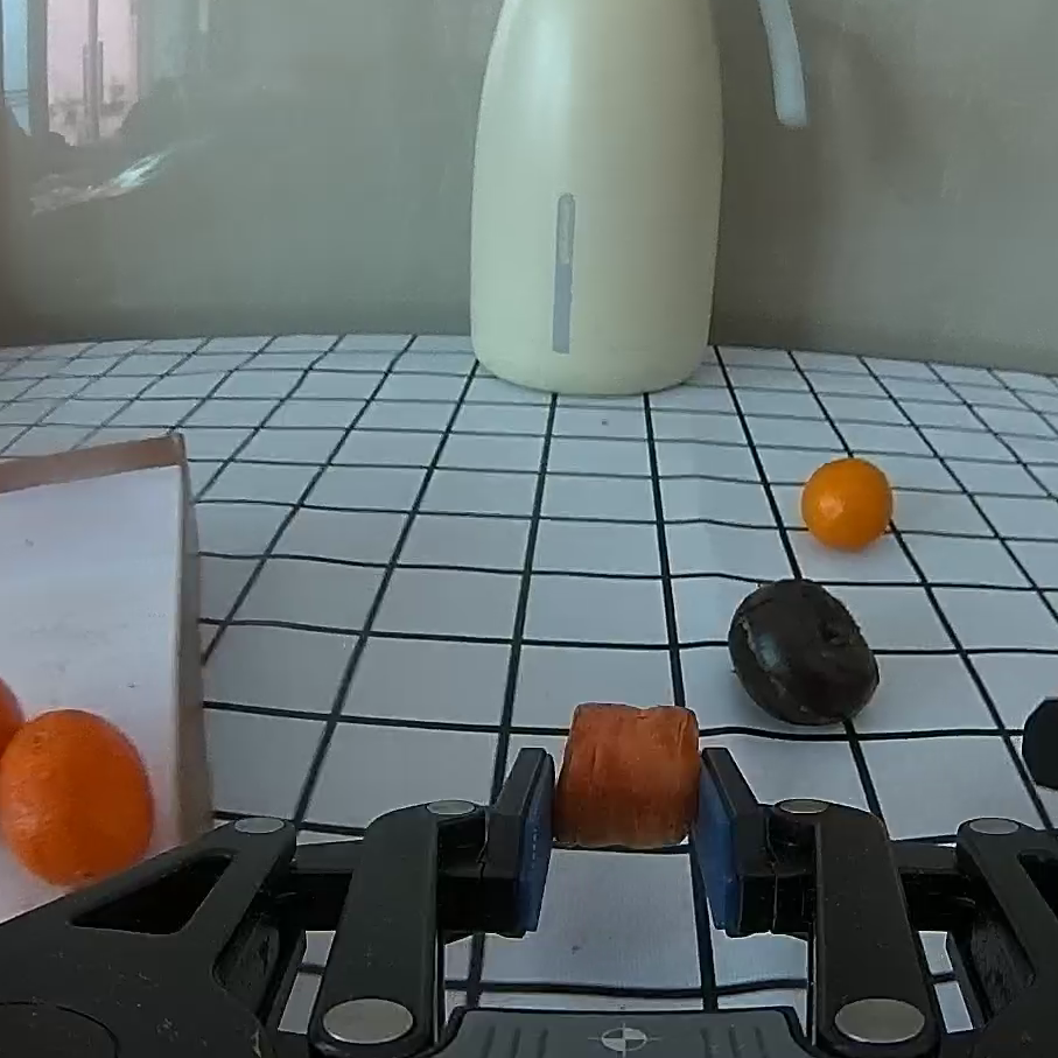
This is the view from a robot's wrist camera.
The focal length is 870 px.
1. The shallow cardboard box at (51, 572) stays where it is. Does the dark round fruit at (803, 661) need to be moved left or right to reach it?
Left
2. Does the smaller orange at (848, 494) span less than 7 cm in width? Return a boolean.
True
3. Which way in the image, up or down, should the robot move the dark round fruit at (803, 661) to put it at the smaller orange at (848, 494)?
Up
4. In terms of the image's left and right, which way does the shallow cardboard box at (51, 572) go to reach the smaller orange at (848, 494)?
Right
